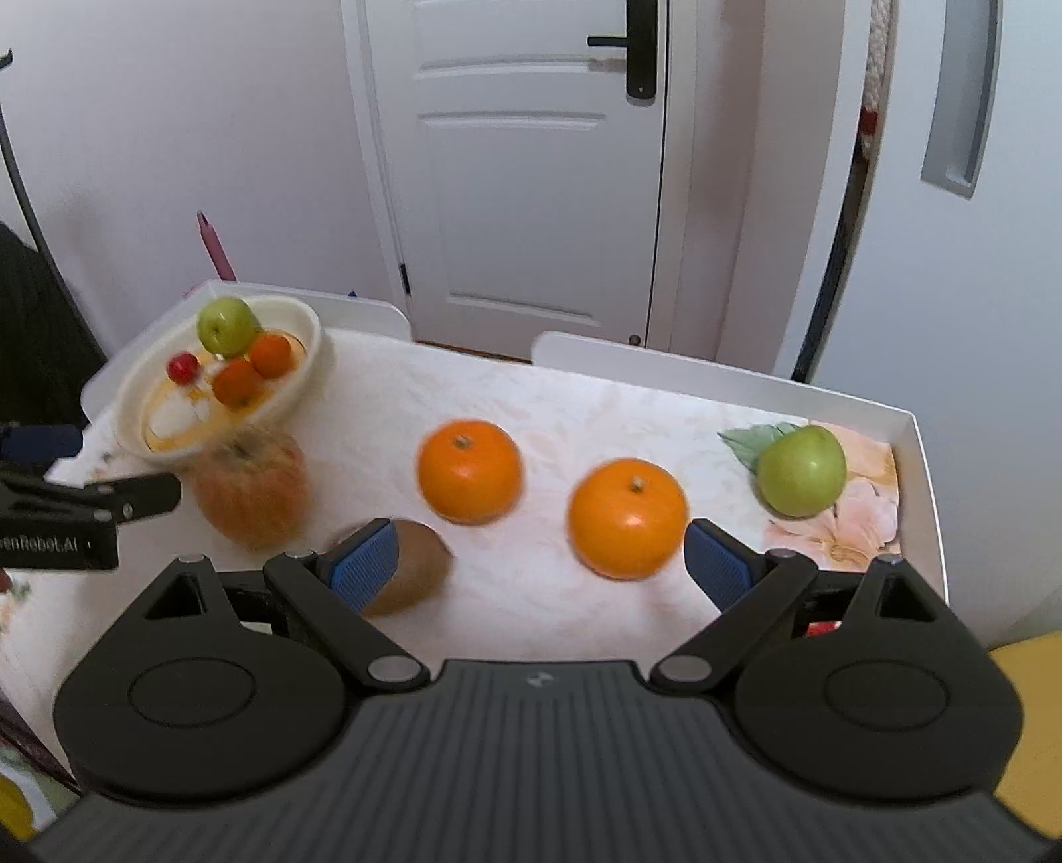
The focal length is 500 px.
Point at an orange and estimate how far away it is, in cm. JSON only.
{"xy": [628, 514], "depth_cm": 21.9}
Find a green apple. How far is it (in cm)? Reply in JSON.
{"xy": [802, 474], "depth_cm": 23.7}
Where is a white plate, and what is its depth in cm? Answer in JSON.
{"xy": [278, 313], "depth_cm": 39.5}
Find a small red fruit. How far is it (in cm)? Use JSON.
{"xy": [182, 370], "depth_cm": 34.2}
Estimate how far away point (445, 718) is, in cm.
4.8
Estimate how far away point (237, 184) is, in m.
0.848
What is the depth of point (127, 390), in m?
0.315
